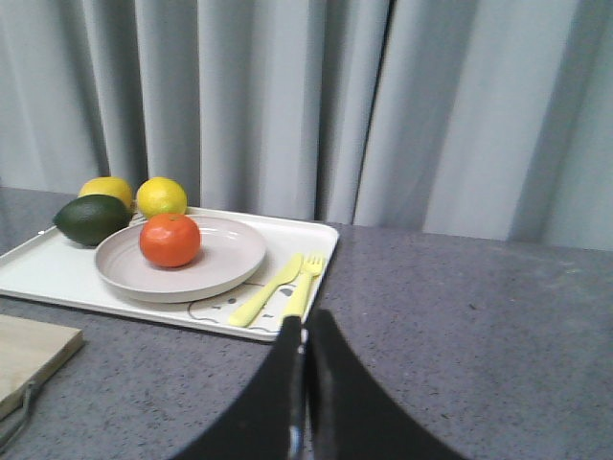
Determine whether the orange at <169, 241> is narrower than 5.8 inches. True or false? true
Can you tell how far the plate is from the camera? Roughly 24.2 inches.
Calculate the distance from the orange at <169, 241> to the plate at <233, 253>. The distance is about 3.9 inches.
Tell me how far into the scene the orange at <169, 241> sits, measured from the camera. It's about 21.3 inches away.
